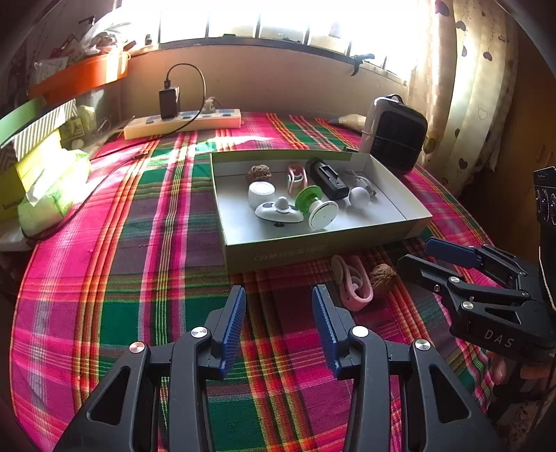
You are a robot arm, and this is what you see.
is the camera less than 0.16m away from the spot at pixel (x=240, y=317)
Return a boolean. True
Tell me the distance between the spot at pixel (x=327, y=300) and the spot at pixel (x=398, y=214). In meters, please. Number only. 0.221
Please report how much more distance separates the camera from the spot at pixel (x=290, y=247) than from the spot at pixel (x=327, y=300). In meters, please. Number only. 0.060
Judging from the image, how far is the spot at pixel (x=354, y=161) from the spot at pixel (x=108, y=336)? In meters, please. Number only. 0.366
